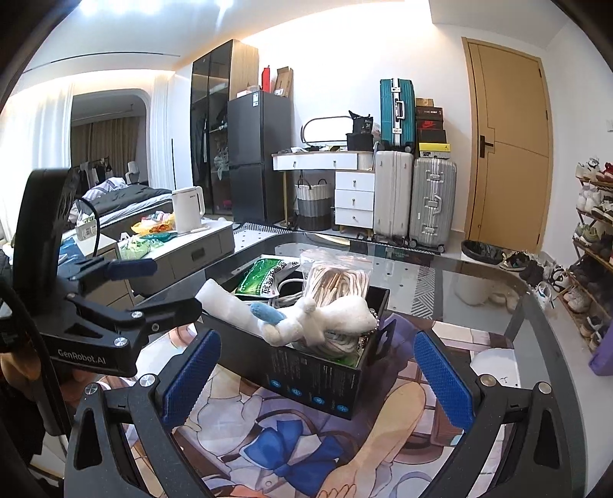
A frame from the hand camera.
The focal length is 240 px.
So how much further back is the surface at x=198, y=127 than the white kettle @ x=187, y=209, then? Reply in plain English.
Answer:
1321 mm farther.
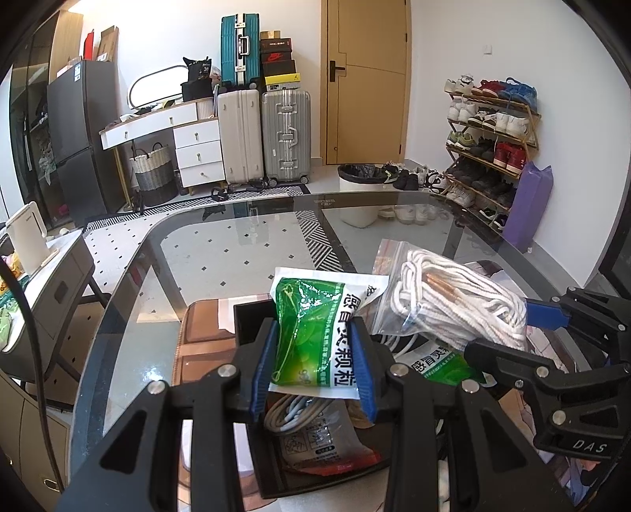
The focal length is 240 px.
So how much further back is the surface at x=496, y=217 than the open black box @ x=245, y=320, then? Reply in plain English.
Answer:
1052 mm farther.
